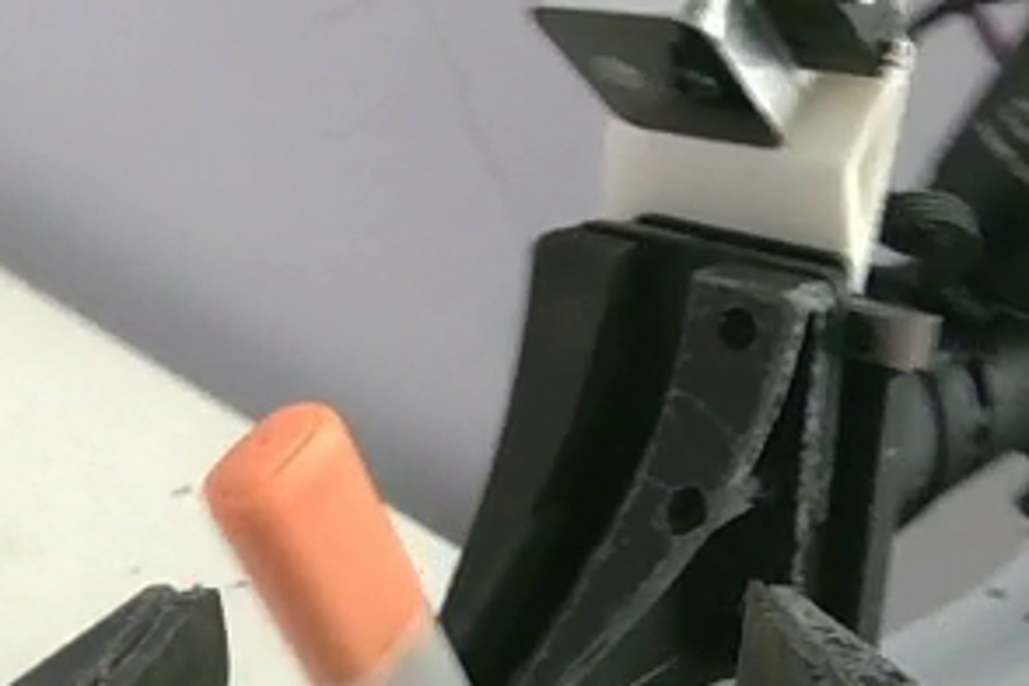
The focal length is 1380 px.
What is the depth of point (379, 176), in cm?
74.6
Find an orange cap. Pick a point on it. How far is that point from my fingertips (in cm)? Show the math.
Where the fingertips would meet: pixel (478, 614), depth ≈ 14.9 cm
Orange cap: pixel (292, 495), depth ≈ 19.4 cm
Ahead = object depth - fingertip depth = 19.4 - 14.9 = 4.5 cm
Right of the fingertips ≈ -2.6 cm
Down from the fingertips ≈ -1.1 cm
Straight-line distance = sqrt(ahead^2 + right^2 + down^2) = sqrt(4.5^2 + (-2.6)^2 + (-1.1)^2) = 5.3 cm
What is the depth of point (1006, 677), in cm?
53.9
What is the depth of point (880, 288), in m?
0.306
